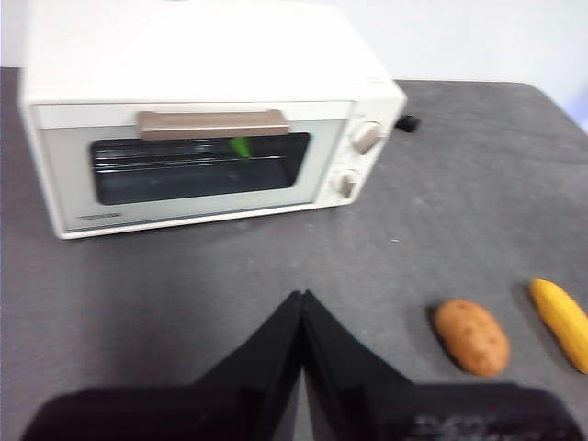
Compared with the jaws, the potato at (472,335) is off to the right.
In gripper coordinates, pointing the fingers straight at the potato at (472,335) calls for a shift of 19 cm to the right and 21 cm down.
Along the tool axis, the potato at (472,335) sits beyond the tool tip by 28 cm.
